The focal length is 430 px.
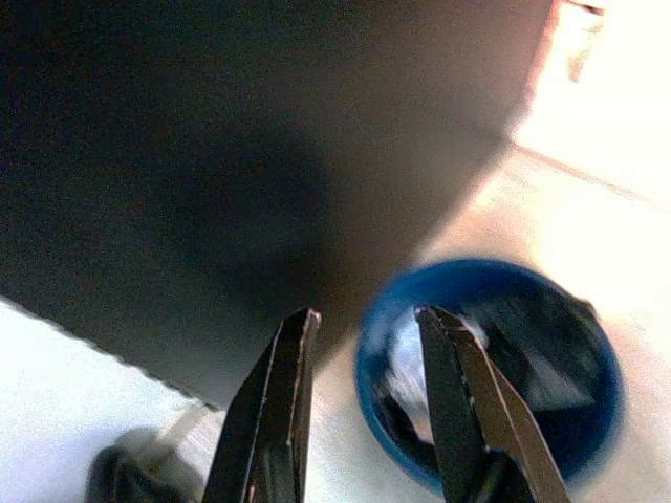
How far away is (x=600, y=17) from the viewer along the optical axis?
967mm

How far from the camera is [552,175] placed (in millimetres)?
950

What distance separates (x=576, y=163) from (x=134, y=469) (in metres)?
1.026

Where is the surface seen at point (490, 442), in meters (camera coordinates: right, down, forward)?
(0.024, 0.031, 0.068)

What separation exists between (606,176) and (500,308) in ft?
1.835

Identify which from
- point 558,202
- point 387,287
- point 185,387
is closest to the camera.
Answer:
point 185,387

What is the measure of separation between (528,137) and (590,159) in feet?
0.466

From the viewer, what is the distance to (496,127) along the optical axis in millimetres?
901

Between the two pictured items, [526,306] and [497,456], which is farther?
[526,306]

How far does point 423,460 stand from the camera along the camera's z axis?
1.647 ft

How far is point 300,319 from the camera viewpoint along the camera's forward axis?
0.330 ft

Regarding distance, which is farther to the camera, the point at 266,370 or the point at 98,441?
the point at 98,441

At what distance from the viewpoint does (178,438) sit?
0.741 meters

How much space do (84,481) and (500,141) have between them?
3.373 feet

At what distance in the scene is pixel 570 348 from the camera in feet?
1.708

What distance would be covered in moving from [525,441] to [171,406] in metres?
0.746

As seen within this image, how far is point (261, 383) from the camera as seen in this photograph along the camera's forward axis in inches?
3.12

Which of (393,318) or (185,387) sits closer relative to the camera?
(185,387)

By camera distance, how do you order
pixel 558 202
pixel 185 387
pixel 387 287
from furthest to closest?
pixel 558 202
pixel 387 287
pixel 185 387

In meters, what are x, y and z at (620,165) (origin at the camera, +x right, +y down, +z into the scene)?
(0.626, -0.189, 0.946)

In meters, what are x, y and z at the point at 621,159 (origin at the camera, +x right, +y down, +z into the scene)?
(0.632, -0.202, 0.952)

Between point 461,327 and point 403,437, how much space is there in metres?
0.493

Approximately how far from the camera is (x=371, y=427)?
47.4cm
